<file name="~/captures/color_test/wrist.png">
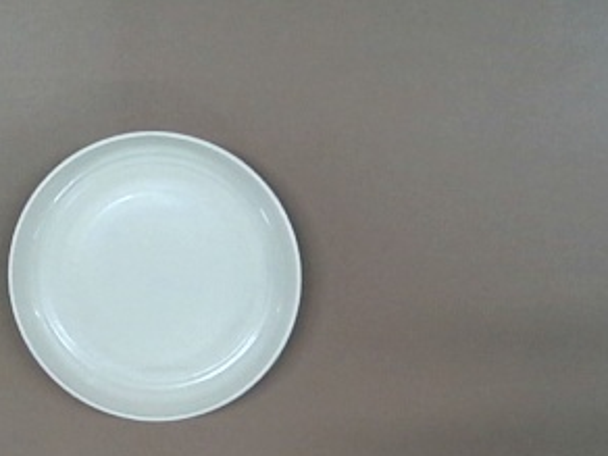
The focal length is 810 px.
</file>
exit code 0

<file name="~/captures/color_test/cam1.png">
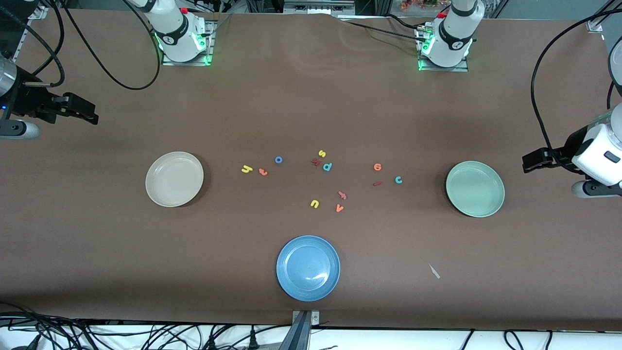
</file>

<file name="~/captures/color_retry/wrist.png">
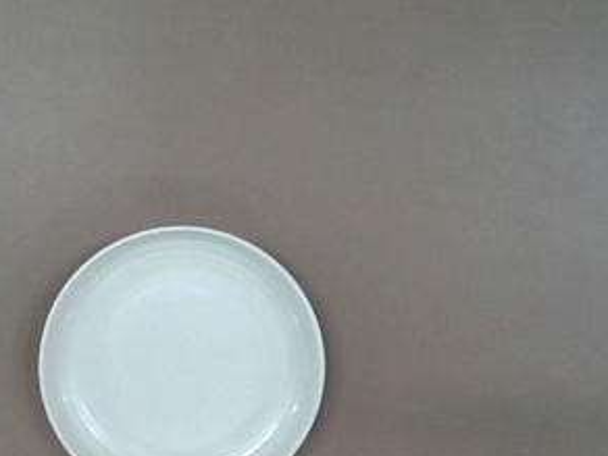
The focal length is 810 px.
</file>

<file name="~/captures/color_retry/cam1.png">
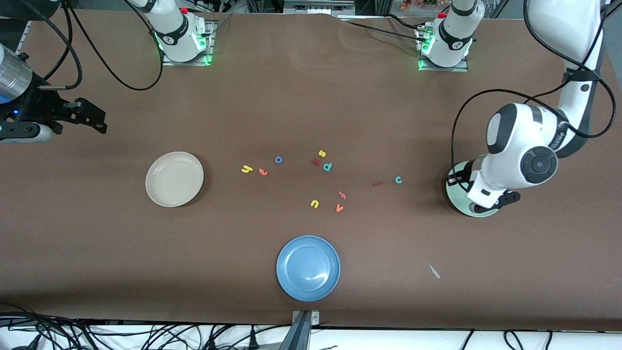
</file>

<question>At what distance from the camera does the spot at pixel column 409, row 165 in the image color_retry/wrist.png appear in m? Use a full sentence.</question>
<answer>The camera depth at the spot at pixel column 409, row 165 in the image color_retry/wrist.png is 0.589 metres.</answer>
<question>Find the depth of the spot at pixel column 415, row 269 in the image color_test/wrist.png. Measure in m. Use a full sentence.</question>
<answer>The spot at pixel column 415, row 269 in the image color_test/wrist.png lies at roughly 0.579 metres from the camera.</answer>
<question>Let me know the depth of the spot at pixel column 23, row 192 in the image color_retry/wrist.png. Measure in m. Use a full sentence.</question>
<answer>The spot at pixel column 23, row 192 in the image color_retry/wrist.png is at a depth of 0.560 metres.</answer>
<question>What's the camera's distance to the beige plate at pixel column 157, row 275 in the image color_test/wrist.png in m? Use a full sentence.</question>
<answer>The distance between the lens and the beige plate at pixel column 157, row 275 in the image color_test/wrist.png is 0.559 metres.</answer>
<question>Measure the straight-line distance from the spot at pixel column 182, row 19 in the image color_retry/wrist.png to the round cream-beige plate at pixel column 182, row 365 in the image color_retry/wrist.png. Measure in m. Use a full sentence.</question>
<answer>The spot at pixel column 182, row 19 in the image color_retry/wrist.png and the round cream-beige plate at pixel column 182, row 365 in the image color_retry/wrist.png are 0.241 metres apart.</answer>
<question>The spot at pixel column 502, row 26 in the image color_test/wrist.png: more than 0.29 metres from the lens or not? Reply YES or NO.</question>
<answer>YES</answer>
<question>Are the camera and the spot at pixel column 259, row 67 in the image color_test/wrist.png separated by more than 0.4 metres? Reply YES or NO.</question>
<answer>YES</answer>
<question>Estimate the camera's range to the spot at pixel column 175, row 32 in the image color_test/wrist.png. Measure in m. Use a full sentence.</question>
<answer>The spot at pixel column 175, row 32 in the image color_test/wrist.png appears at a camera distance of 0.551 metres.</answer>
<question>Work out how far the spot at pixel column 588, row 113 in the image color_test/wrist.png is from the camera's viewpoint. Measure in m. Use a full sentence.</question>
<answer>Measured from the camera, the spot at pixel column 588, row 113 in the image color_test/wrist.png is 0.580 metres away.</answer>
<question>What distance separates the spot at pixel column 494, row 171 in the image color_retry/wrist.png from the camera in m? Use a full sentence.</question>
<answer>The distance from the camera to the spot at pixel column 494, row 171 in the image color_retry/wrist.png is 0.595 metres.</answer>
